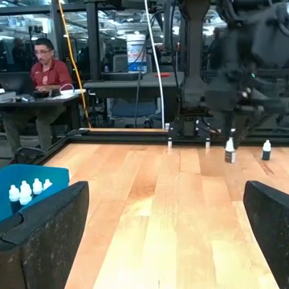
Prompt: sideways offset the bottle at (229, 150) vs gripper
(Unit: cm) Roughly is fine.
Response: Just about 15 centimetres to the right.

Prompt: remaining end effector advance to the bottle at (229, 150)? (Unit: cm) Roughly is fine.
Response: About 37 centimetres along the axis.

